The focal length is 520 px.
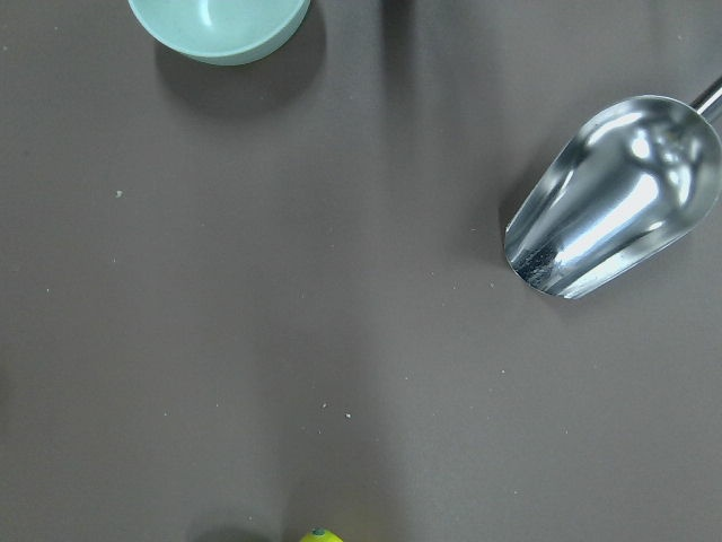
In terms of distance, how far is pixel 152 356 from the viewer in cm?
40.6

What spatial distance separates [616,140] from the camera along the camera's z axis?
357 mm

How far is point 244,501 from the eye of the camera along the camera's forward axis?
39.6 cm

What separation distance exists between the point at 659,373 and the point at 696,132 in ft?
0.55

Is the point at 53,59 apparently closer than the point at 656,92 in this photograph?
No

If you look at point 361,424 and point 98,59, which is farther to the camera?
point 98,59

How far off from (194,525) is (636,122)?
0.43 meters

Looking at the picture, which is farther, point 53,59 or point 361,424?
point 53,59

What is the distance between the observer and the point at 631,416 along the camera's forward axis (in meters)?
0.38

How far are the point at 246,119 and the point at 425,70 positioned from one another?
0.14 meters

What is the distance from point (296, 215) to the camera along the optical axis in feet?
1.32

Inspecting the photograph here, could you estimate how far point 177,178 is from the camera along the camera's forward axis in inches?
16.13

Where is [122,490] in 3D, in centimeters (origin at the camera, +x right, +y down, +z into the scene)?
(-18.6, 17.2, 40.4)

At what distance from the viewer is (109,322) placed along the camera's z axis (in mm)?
410

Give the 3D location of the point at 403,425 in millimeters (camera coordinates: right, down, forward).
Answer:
(30, 116, 388)

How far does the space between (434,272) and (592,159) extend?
0.13m

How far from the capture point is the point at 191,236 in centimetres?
40.7

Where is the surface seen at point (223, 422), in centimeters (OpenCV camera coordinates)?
(-10.6, 11.7, 39.9)

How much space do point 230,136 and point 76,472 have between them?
0.951 ft

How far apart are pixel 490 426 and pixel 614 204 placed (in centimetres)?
18.0

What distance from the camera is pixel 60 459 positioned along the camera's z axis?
40.9 cm
